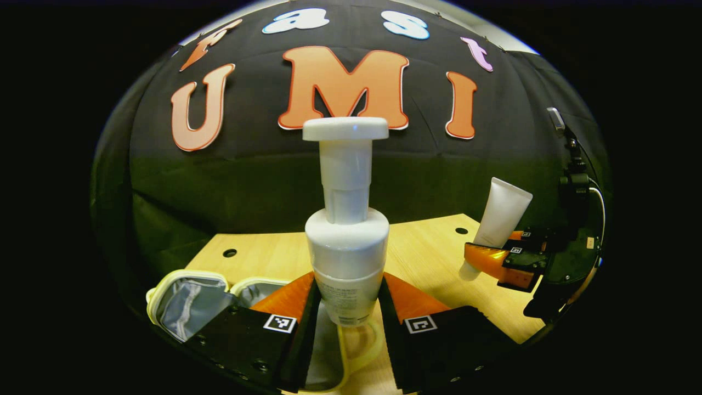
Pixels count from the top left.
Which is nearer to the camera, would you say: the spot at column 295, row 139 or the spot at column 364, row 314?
The spot at column 364, row 314.
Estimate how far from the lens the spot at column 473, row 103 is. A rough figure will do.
469 mm.
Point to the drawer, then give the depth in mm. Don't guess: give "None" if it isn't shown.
None
